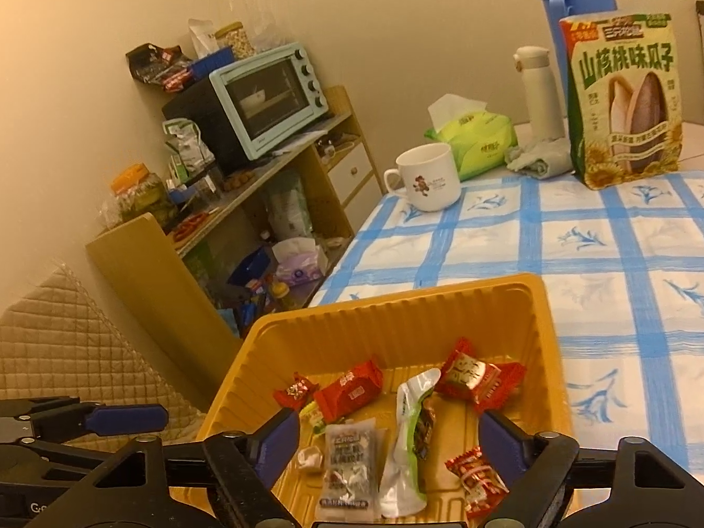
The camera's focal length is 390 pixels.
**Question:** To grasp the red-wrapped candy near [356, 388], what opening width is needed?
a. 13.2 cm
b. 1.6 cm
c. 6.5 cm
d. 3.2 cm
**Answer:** d. 3.2 cm

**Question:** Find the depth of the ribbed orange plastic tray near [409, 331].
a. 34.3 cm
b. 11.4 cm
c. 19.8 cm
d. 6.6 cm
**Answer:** a. 34.3 cm

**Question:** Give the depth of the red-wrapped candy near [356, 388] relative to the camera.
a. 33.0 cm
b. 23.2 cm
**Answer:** a. 33.0 cm

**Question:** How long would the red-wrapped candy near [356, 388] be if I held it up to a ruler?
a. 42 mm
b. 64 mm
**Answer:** b. 64 mm

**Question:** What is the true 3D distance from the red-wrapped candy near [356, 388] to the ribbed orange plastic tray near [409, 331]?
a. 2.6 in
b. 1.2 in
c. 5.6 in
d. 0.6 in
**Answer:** a. 2.6 in

